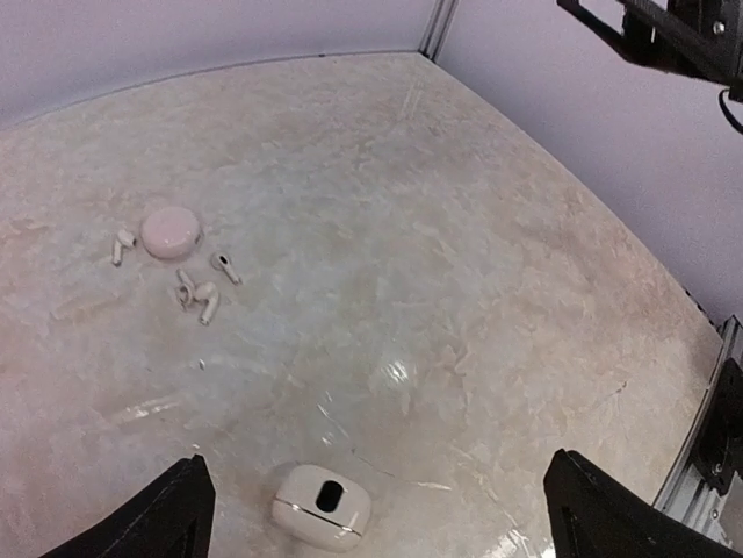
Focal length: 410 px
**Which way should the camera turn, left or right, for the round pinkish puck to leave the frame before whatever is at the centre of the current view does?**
Right

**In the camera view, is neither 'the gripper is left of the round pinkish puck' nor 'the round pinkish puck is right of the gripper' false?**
No

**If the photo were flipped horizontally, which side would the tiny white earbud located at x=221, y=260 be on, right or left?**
Right

